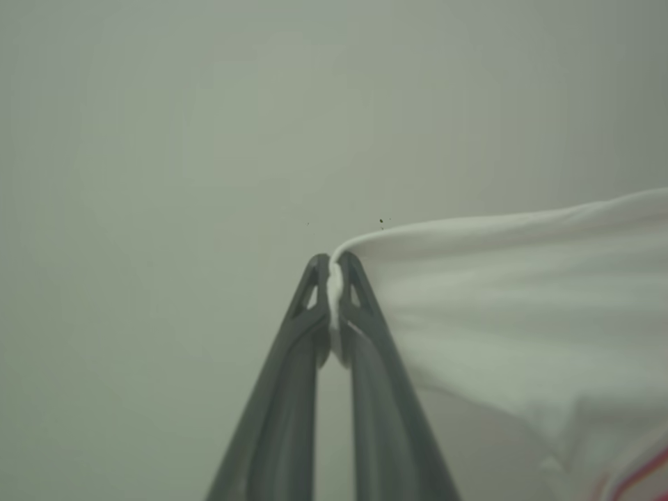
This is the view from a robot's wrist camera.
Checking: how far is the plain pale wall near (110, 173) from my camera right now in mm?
335 millimeters
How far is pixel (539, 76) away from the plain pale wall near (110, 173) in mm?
449 millimeters
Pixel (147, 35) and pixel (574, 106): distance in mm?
447 millimeters
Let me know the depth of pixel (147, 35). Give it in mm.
334 millimeters
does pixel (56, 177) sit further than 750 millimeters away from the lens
No
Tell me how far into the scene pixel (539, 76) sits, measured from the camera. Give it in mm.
341 millimeters
